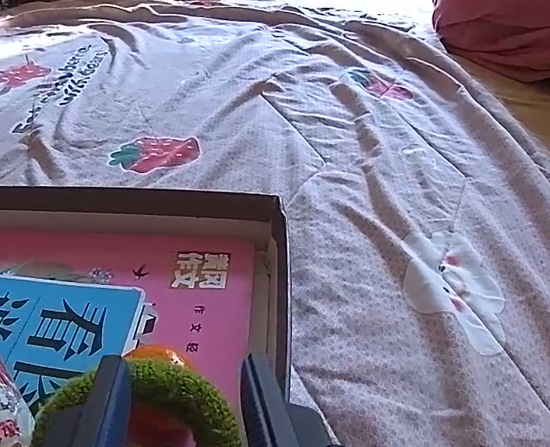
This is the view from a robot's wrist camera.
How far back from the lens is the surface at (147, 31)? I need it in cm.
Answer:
66.1 cm or so.
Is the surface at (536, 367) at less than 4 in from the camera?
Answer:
No.
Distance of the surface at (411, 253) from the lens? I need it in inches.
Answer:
It's 11.2 in away.
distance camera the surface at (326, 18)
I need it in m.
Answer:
Roughly 0.740 m.
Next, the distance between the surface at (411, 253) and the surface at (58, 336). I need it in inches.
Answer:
It comes to 8.1 in.
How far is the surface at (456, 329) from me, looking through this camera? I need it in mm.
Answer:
The camera is 227 mm from the surface at (456, 329).
